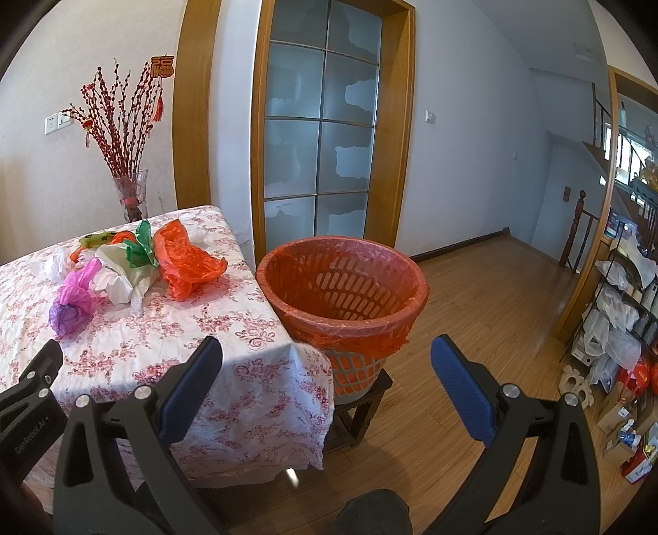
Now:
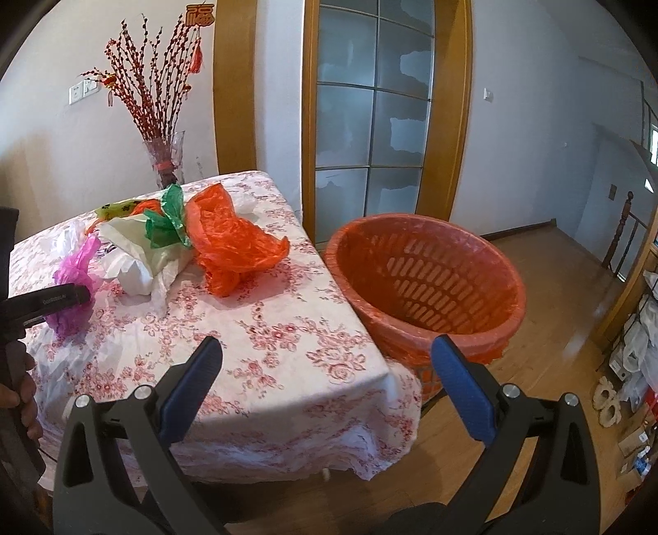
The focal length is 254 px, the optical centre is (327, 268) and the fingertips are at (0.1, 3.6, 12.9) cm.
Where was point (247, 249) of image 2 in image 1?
[197, 266]
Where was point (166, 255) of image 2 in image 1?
[140, 273]
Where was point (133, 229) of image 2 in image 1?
[117, 254]
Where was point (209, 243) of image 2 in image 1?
[171, 263]
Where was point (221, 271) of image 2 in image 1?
[180, 282]
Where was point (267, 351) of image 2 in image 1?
[210, 332]
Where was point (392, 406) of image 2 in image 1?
[301, 372]
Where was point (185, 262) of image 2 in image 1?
[154, 279]
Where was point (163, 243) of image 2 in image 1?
[139, 264]
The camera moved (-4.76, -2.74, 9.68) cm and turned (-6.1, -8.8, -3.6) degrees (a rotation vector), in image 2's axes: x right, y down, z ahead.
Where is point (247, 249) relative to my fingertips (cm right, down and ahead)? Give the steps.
Match in image 1: (197, 266)
Lens distortion: too large to triangulate
Depth by eye ~ 22.6 cm
Right of the camera ~ -7.4 cm
Down from the camera ~ -1.8 cm
From the fingertips = (right, down, depth) - fingertips = (-7.4, -1.8, 22.6) - (0.1, 3.6, 12.9) = (-7.5, -5.4, 9.7) cm
Between the fingers? no
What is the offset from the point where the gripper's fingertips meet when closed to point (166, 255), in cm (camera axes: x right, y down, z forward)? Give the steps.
Match in image 1: (140, 273)
Lens distortion: too large to triangulate
Depth by eye ~ 22.9 cm
Right of the camera ~ -17.0 cm
Down from the camera ~ -1.4 cm
From the fingertips = (right, down, depth) - fingertips = (-17.0, -1.4, 22.9) - (0.1, 3.6, 12.9) = (-17.1, -5.0, 10.0) cm
Between the fingers? no
